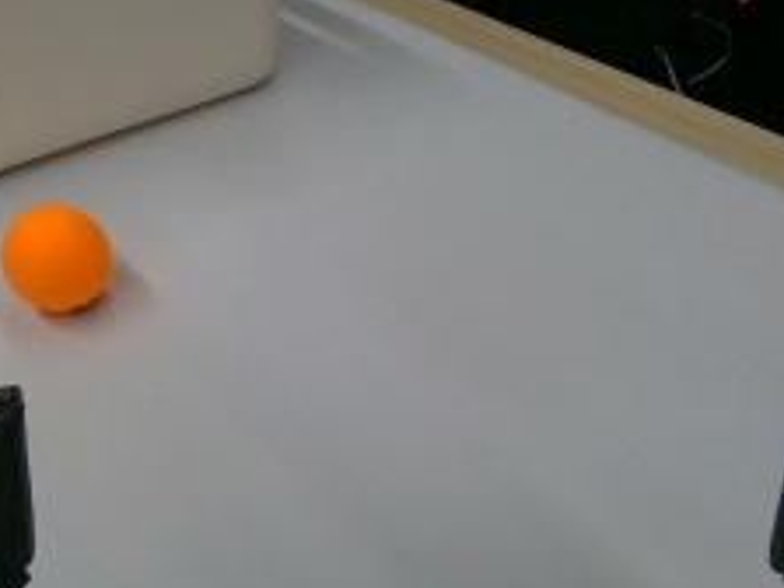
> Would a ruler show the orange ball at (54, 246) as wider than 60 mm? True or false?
false
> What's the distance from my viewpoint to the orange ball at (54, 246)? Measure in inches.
11 in
